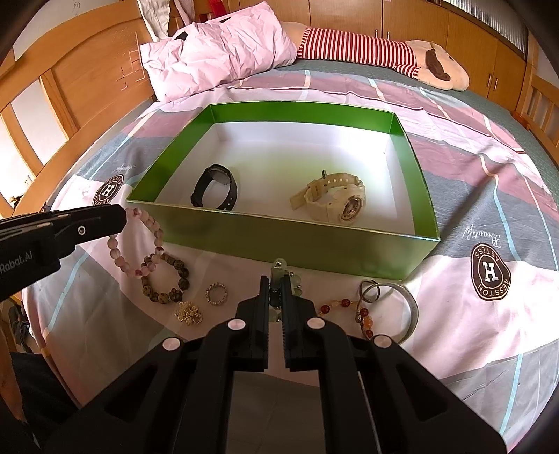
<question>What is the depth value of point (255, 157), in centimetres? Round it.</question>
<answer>30cm</answer>
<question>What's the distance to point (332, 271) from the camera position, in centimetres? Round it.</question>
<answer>19cm</answer>
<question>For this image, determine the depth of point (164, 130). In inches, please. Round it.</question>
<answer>16in</answer>
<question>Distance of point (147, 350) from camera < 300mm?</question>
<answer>yes</answer>
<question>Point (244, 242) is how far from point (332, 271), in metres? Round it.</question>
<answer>0.08m</answer>
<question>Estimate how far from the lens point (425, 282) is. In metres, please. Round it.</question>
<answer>0.17m</answer>
